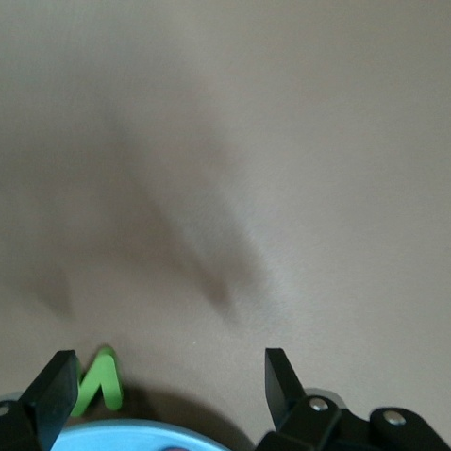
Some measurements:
[INFO] sideways alignment to the blue plate at (111, 436): Left by 3.0 centimetres
[INFO] Wrist image vertical direction from the tool axis for the blue plate at (111, 436): Down
[INFO] the blue plate at (111, 436) along-axis offset from the gripper tips: 1.0 centimetres
